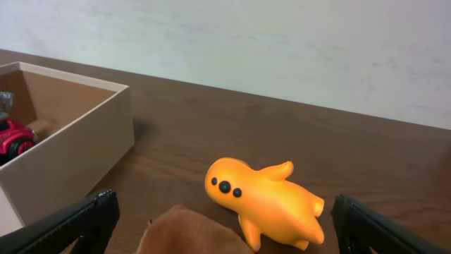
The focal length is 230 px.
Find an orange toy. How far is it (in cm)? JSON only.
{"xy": [276, 207], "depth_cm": 23.6}
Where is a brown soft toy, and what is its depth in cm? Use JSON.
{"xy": [182, 233], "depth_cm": 19.3}
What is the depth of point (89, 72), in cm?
60.4
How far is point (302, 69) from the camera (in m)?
0.56
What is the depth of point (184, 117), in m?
0.47
